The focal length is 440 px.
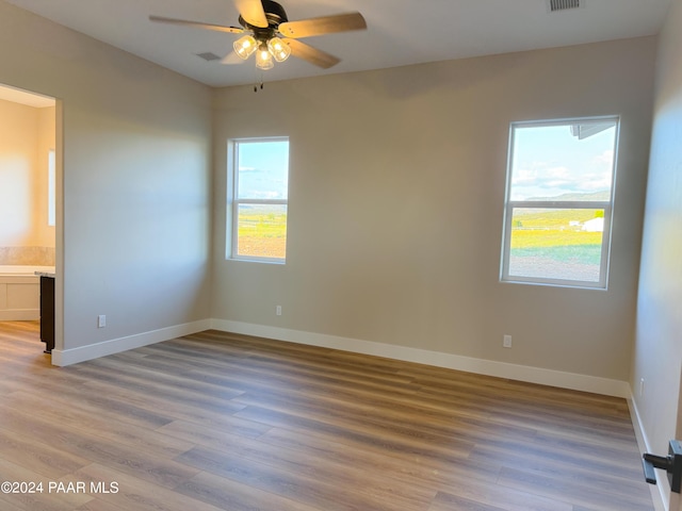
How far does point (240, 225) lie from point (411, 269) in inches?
93.2

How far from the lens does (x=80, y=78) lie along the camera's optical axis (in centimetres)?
397

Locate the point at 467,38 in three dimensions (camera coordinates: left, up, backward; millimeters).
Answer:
(-1082, 1858, -3738)

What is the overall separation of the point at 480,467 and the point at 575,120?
3036 mm

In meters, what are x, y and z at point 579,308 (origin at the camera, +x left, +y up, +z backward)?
(-2.11, -0.47, -3.86)

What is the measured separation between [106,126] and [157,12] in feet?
4.28

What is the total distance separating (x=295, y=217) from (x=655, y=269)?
347cm

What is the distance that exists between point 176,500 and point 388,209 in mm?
3260

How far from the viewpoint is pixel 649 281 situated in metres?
3.03

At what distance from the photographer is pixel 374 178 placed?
183 inches

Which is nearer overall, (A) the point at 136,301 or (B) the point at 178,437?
(B) the point at 178,437

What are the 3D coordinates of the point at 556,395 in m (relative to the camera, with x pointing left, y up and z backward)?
(-1.84, -1.20, -3.73)

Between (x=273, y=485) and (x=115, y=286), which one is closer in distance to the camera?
(x=273, y=485)

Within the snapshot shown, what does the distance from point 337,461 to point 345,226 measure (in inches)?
108

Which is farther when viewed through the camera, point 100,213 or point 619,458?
point 100,213

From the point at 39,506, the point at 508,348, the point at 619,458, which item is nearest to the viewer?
the point at 39,506

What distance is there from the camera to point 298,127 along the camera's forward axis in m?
5.00

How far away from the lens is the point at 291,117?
503cm

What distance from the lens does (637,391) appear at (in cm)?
320

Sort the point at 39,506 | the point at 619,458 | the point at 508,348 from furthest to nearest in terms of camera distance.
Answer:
the point at 508,348 > the point at 619,458 > the point at 39,506

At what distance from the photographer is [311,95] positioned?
4.90m

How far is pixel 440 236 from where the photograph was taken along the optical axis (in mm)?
4355

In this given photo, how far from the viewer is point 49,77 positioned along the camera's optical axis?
12.2 feet
